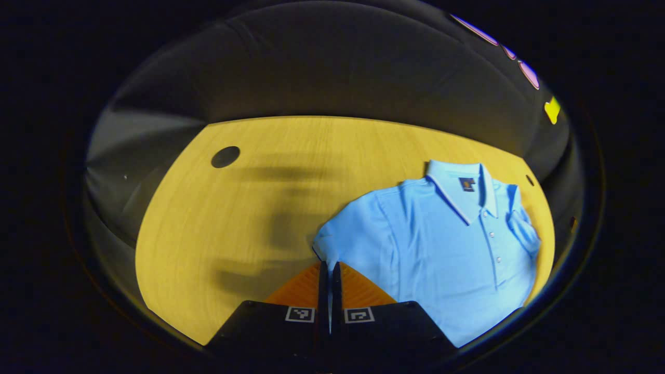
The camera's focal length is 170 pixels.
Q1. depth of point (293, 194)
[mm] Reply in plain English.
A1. From where the picture was taken, point (293, 194) is about 191 millimetres away.

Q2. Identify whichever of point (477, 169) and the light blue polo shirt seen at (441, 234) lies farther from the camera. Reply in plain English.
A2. Of the two, point (477, 169) and the light blue polo shirt seen at (441, 234), the farther is point (477, 169).

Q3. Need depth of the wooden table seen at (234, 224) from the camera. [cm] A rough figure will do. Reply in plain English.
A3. The wooden table seen at (234, 224) sits 16 centimetres from the camera.

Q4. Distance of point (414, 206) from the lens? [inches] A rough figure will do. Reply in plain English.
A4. From the lens, point (414, 206) is about 7 inches away.

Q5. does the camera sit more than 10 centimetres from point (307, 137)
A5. Yes.

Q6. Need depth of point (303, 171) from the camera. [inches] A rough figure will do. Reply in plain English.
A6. Relative to the camera, point (303, 171) sits at a depth of 8 inches.

